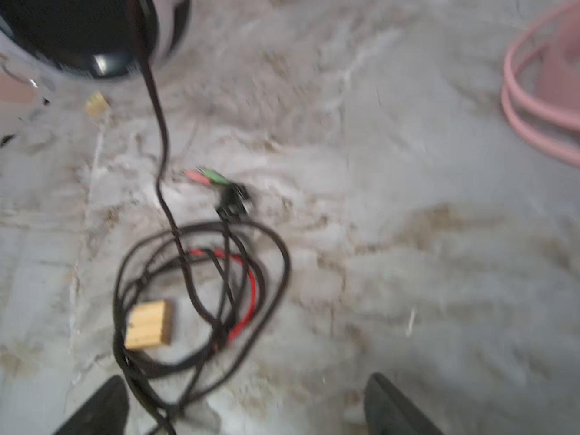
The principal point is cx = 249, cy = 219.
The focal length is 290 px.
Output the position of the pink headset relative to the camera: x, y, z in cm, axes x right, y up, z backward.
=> (21.4, 7.3, -19.1)
